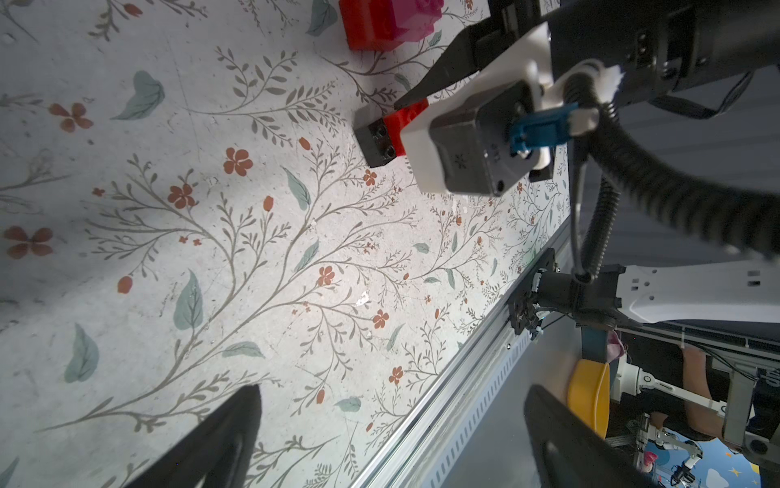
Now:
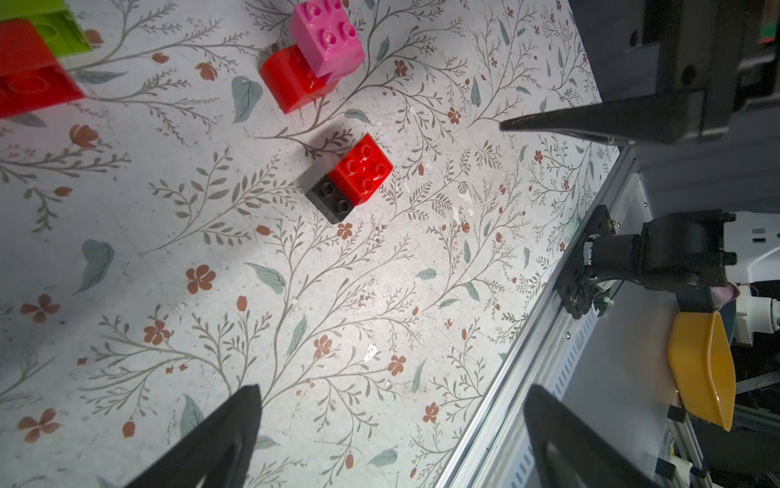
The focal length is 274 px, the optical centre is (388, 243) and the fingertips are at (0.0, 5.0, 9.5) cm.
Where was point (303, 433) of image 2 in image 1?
[288, 353]
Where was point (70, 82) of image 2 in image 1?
out of view
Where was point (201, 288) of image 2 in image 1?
[236, 172]
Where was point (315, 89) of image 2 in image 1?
[386, 38]
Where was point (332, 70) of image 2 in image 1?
[411, 27]
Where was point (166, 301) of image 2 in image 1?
[200, 169]
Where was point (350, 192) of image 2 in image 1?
[397, 143]
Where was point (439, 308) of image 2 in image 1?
[424, 282]
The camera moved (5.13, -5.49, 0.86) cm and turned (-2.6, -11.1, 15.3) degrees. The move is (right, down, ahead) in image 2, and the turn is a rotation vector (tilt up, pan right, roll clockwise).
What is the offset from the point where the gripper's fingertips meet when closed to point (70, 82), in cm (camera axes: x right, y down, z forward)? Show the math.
Same point in image 1: out of view, so can't triangulate
Depth ~ 14.1 cm
Right of the camera ~ -16.4 cm
Down from the camera ~ -7.8 cm
Offset = (right, down, depth) - fingertips = (-16.4, -7.8, 14.1) - (0.0, 5.0, 9.5) = (-16.4, -12.8, 4.6) cm
Would the fingertips close on that exact spot? no
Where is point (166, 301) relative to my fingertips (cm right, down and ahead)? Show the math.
Same point in image 1: (200, 169)
Lens distortion: small, but non-square pixels can throw off triangulation
Depth ~ 16.6 cm
Right of the camera ~ -13.5 cm
Down from the camera ~ 3.3 cm
Offset = (right, down, depth) - fingertips = (-13.5, 3.3, 16.6) - (0.0, 5.0, 9.5) = (-13.5, -1.7, 7.1) cm
Would the fingertips close on that exact spot? no
